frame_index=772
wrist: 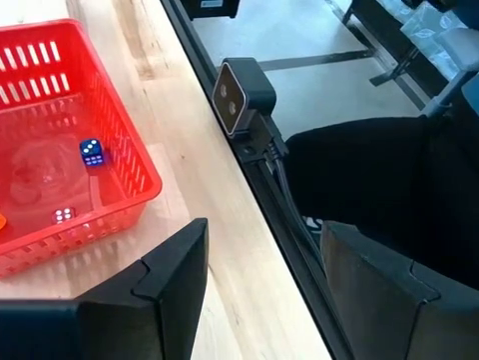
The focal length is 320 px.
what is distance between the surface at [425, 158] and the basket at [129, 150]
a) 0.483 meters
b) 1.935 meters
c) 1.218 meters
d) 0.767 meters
a
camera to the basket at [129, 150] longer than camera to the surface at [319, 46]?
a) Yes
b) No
b
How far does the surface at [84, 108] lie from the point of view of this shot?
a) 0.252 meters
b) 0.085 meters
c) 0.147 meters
a
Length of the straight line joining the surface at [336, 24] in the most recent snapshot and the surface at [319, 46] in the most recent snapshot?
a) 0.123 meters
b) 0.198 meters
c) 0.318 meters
c
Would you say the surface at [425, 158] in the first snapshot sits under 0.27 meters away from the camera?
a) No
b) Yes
a
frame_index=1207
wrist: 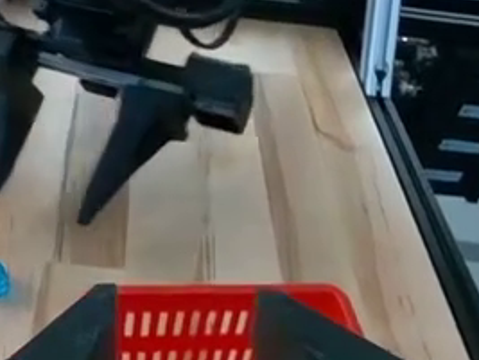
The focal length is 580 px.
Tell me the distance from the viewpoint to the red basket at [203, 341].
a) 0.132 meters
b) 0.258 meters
b
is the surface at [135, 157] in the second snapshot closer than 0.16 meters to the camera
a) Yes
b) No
b
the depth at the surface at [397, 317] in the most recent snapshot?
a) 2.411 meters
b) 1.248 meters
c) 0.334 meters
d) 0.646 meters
c
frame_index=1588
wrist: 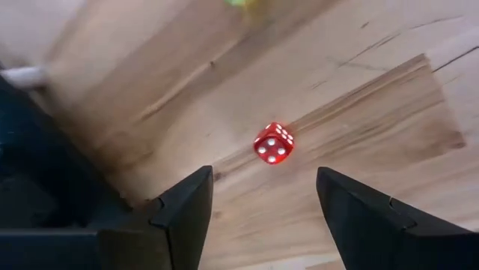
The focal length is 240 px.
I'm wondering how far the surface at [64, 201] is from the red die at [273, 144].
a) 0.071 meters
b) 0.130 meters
b
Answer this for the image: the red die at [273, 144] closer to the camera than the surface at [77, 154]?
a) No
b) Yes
b
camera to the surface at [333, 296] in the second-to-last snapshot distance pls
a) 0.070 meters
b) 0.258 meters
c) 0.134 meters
b
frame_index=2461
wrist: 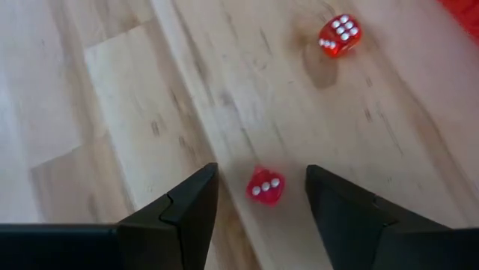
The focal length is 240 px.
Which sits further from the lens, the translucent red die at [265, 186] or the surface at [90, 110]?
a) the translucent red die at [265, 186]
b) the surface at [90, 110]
b
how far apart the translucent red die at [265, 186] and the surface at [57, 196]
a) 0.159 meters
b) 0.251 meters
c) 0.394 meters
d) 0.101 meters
d
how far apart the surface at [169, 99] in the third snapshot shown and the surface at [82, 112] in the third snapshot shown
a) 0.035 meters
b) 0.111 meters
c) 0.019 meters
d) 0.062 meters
d
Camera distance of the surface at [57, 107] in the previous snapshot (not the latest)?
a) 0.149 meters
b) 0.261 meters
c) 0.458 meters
a
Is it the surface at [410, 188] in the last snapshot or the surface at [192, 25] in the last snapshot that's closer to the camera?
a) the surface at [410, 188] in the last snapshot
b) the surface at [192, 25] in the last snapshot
a
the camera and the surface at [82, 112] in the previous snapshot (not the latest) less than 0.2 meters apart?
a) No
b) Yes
b
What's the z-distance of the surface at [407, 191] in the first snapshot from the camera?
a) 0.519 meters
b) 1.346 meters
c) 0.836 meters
a
